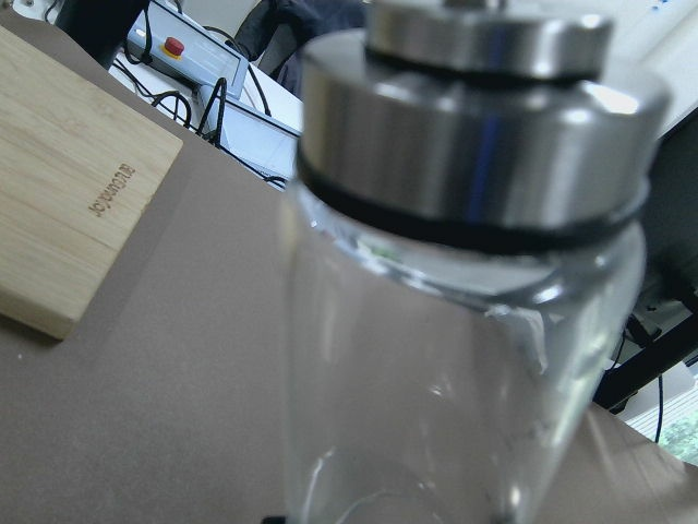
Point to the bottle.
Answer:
(458, 328)

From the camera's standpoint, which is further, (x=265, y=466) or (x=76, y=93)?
(x=76, y=93)

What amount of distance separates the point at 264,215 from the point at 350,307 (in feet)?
0.663

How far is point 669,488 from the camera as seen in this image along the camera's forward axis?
0.700 m

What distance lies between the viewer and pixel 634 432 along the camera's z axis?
0.760 metres

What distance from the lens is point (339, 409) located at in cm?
28.3

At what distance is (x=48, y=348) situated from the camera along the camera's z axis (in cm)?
25.3

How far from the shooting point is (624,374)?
29.06 inches

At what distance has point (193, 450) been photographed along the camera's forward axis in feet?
0.877

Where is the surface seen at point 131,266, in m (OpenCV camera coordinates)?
(-0.142, 0.004, 0.328)

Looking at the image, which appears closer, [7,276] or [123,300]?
[7,276]

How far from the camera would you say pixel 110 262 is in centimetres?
29.7

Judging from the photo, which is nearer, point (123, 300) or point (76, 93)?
point (123, 300)

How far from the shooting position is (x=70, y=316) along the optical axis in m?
0.256

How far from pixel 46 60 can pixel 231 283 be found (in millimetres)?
229

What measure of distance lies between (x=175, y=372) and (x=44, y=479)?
90 mm

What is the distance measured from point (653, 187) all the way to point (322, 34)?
1073 mm

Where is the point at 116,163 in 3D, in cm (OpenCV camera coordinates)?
(-16.9, -7.0, 36.4)
